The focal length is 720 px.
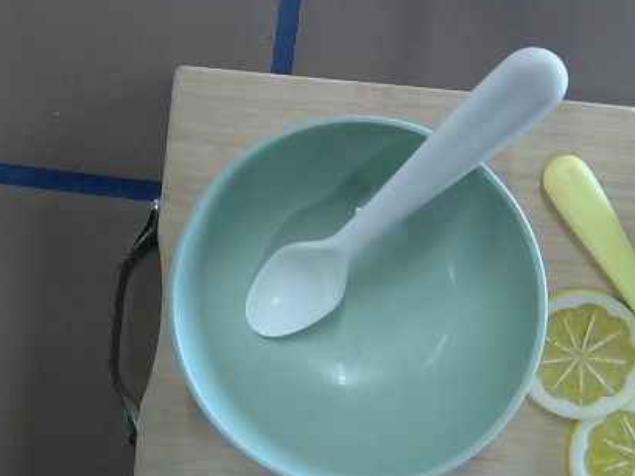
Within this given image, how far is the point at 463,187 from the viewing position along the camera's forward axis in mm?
272

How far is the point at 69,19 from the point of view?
339 millimetres

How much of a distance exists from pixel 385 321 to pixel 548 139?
11.4 centimetres

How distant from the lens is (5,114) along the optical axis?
1.122ft

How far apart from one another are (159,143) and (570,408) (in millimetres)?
228

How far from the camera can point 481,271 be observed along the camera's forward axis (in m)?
0.286

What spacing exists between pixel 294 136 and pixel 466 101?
2.43 inches

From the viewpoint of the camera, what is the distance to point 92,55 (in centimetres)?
34.1

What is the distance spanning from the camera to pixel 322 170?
29.1 centimetres

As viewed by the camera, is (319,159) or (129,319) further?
(129,319)

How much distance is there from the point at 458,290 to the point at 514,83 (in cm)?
9.6

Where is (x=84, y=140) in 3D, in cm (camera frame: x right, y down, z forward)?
(-11.3, -4.7, 34.3)

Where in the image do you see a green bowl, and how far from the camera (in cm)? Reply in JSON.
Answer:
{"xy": [408, 367], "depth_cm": 30.4}

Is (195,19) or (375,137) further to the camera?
(195,19)

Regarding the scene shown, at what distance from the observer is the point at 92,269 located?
0.347m

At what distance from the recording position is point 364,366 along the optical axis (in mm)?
312

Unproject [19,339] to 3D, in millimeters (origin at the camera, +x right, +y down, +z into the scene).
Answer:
(-146, 50, 348)
